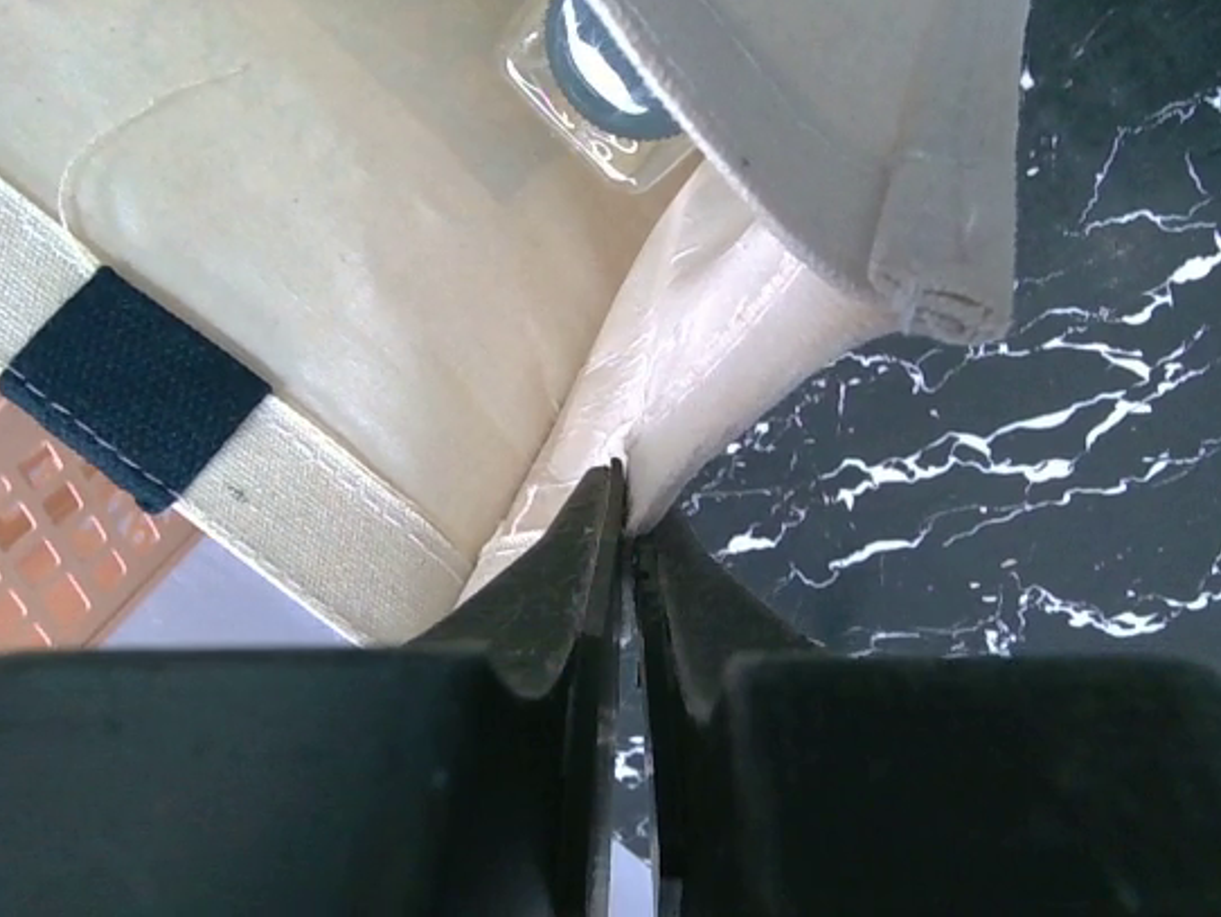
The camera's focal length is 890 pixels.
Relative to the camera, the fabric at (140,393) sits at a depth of 16.5 centimetres.
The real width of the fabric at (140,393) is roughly 3.9 centimetres.
